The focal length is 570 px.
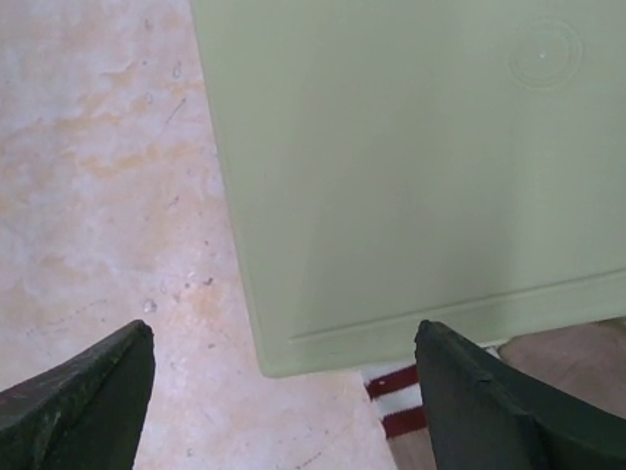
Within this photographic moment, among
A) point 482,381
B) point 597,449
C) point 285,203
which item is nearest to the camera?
point 597,449

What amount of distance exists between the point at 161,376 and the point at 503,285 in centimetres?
22.0

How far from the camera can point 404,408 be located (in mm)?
287

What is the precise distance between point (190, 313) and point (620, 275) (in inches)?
9.03

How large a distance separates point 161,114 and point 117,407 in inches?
10.46

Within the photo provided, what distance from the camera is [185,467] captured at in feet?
1.075

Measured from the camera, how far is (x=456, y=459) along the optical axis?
0.373 feet

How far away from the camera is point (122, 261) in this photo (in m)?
0.351

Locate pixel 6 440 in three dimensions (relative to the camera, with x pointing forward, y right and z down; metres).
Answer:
(0.071, -0.040, 0.027)

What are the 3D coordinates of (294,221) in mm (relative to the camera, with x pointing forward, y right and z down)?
(229, -8, -5)

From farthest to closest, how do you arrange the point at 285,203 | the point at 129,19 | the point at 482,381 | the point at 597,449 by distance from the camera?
the point at 129,19, the point at 285,203, the point at 482,381, the point at 597,449

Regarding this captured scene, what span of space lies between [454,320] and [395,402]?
0.100 m

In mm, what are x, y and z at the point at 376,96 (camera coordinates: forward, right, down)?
(223, 25, -54)

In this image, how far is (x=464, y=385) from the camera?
0.108m

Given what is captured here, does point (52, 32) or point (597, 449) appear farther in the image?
point (52, 32)

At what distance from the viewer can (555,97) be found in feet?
0.663

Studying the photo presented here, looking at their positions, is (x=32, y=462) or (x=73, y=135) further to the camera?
(x=73, y=135)

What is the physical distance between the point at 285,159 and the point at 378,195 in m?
0.042

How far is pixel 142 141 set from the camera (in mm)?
352

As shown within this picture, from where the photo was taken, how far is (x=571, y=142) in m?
0.199

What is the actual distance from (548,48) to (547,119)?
0.026 m

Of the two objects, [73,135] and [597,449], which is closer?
[597,449]

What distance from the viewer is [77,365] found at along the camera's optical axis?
4.18 inches
